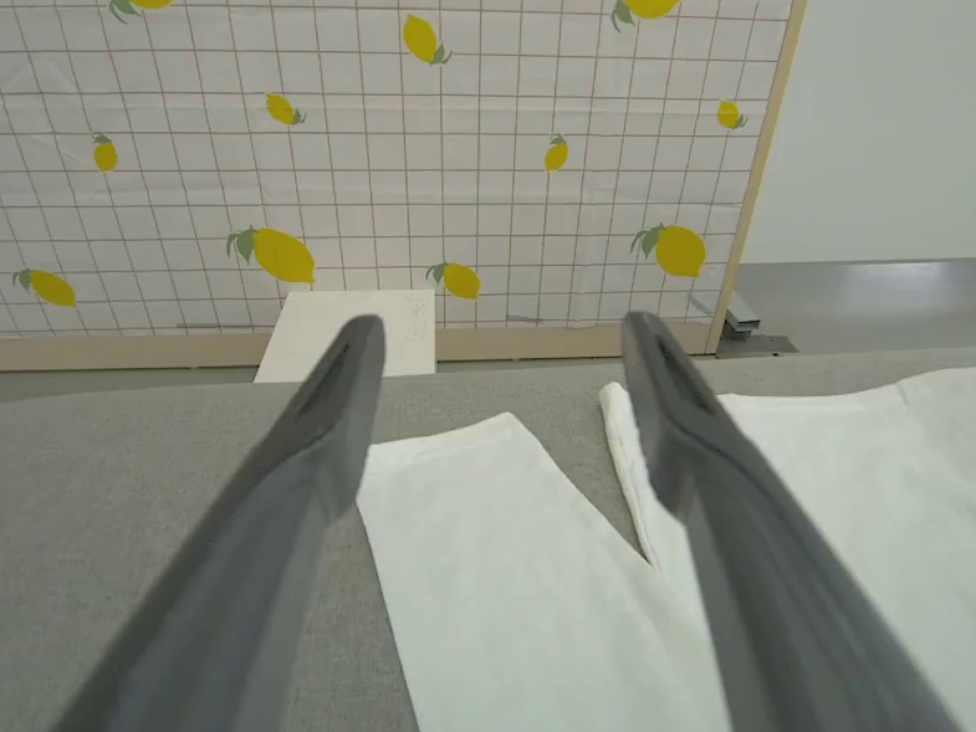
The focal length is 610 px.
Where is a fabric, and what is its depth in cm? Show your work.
Pixel: (558, 658)
Edge pixels: (395, 644), (654, 573)
Size in pixels = sqrt((654 - 395)**2 + (644 - 573)**2) = 269 px
True size ~ 12.6 cm
Distance from the camera = focal length * true size / size in pixels = 610 * 12.6 / 269 = 28.6 cm
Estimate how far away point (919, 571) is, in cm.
29.2
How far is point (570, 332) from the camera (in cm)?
101.7
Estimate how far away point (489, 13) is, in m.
0.749
